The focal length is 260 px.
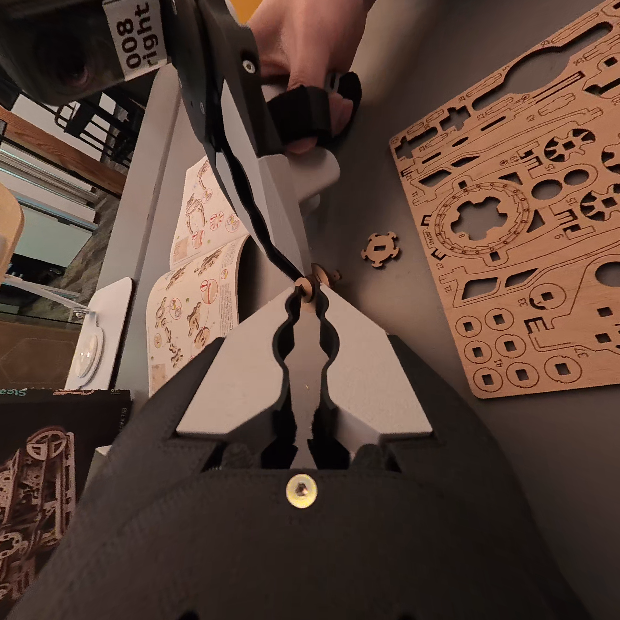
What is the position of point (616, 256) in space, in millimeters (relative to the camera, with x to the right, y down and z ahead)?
(117, -20, 99)

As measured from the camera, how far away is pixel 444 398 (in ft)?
0.237

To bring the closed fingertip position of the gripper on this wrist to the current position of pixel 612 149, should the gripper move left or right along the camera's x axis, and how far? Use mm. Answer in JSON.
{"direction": "right", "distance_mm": 126}

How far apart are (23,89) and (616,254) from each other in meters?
0.273

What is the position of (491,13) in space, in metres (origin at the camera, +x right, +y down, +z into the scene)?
(0.110, -0.180, 0.157)

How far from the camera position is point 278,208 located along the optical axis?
13.6 centimetres

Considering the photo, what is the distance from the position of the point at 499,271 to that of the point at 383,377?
87mm

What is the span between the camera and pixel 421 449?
0.199ft

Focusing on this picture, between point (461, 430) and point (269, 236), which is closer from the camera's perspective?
point (461, 430)

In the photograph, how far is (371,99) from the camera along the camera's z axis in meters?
0.197

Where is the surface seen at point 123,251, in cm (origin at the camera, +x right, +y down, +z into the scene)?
(-31.1, -9.8, 43.5)

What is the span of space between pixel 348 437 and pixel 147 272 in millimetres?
378

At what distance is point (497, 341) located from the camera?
114 millimetres

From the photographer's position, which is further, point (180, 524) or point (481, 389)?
point (481, 389)

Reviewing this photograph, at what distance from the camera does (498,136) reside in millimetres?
135

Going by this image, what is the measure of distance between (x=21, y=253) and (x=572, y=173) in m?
5.226

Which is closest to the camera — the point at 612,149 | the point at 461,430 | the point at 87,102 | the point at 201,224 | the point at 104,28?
the point at 461,430

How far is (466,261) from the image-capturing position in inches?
5.09

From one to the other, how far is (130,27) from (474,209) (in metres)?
0.204

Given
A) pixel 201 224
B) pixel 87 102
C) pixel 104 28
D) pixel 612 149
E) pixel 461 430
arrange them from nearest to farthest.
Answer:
pixel 461 430, pixel 612 149, pixel 104 28, pixel 201 224, pixel 87 102

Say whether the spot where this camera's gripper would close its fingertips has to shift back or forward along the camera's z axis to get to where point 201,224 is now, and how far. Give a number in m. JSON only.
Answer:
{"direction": "forward", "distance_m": 0.142}

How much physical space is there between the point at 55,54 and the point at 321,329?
0.588 ft

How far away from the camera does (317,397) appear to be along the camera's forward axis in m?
0.160

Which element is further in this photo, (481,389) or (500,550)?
(481,389)

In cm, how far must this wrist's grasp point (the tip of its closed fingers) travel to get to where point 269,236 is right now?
4.0

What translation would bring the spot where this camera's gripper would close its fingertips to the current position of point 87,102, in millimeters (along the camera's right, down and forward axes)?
(-1227, -1129, 1283)

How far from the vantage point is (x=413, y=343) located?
136mm
